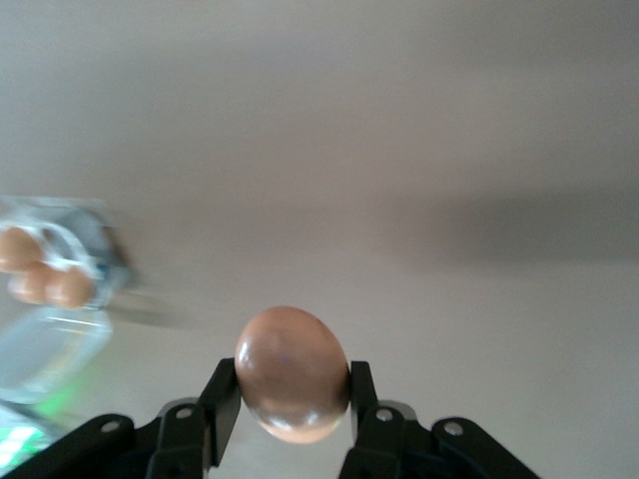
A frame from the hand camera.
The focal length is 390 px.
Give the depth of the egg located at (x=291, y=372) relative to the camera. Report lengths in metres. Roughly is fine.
0.14 metres
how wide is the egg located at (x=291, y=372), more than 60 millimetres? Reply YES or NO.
NO
